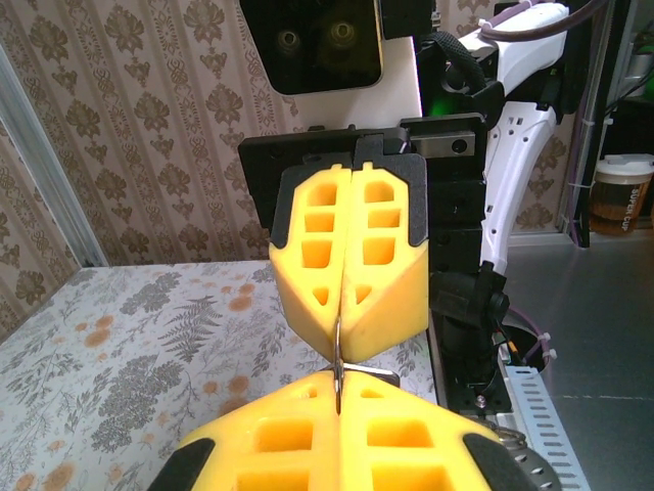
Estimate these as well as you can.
the spot at (504, 26) depth estimate ... 37.5 centimeters
the cup near (621, 195) depth estimate ... 68.3 centimeters
the spot at (276, 195) depth estimate ... 17.5 centimeters
the spot at (22, 309) depth estimate ... 75.6 centimeters
